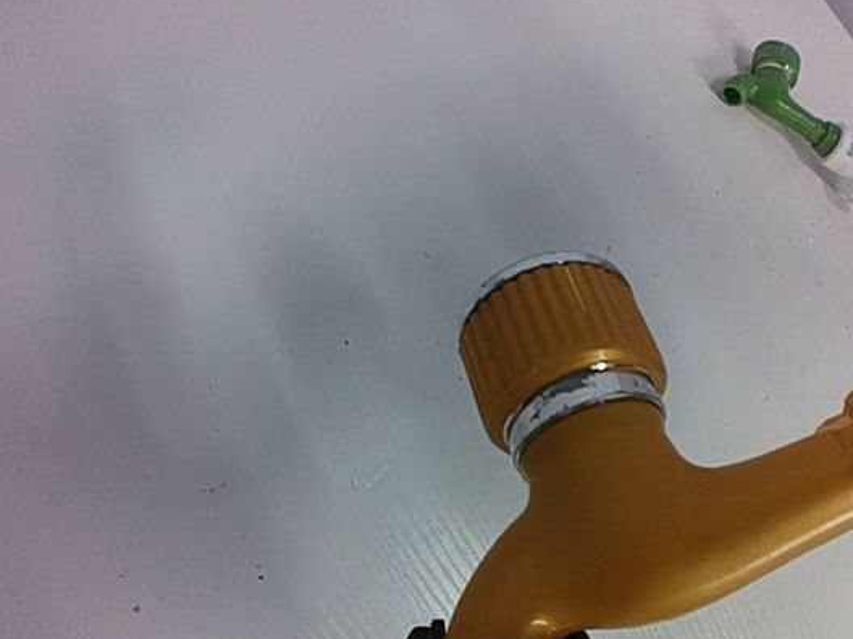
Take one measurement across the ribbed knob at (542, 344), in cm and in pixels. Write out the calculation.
Actual span ≈ 3.4 cm
Opposite edges: (468, 372), (637, 309)
Apparent span = √((637 − 468)² + (372 − 309)²) = 180 px
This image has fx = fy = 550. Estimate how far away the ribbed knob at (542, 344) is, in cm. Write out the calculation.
Depth = focal length × actual span / apparent span = 550 × 3.4 / 180 = 10.4 cm
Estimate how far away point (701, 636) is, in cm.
25.8
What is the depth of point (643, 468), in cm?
8.4
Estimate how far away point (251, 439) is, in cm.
20.6
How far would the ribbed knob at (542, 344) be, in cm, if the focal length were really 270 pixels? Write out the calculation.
Depth = focal length × actual span / apparent span = 270 × 3.4 / 180 = 5.1 cm
